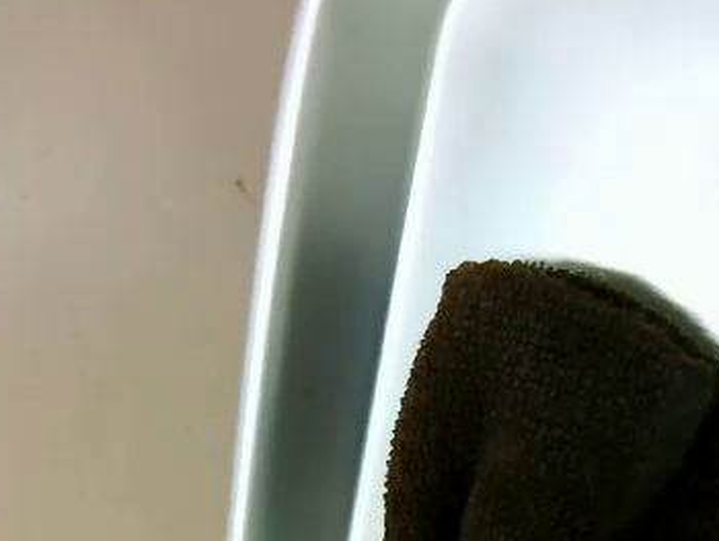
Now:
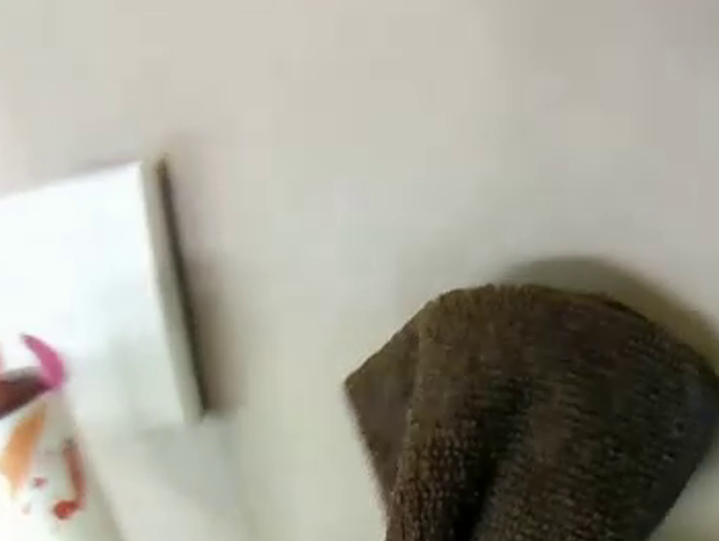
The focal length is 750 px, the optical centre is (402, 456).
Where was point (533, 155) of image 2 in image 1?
[65, 61]
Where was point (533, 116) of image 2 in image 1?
[71, 34]
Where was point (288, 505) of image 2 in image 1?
out of view
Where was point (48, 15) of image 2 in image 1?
out of view
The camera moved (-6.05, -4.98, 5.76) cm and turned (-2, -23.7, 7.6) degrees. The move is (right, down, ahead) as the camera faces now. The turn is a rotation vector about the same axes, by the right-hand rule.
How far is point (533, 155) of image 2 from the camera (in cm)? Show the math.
Same point in image 1: (65, 61)
Lens distortion: too large to triangulate
Depth by eye: about 15.0 cm
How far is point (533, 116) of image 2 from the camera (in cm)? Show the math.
Same point in image 1: (71, 34)
Lens distortion: too large to triangulate
Depth by eye: about 14.6 cm
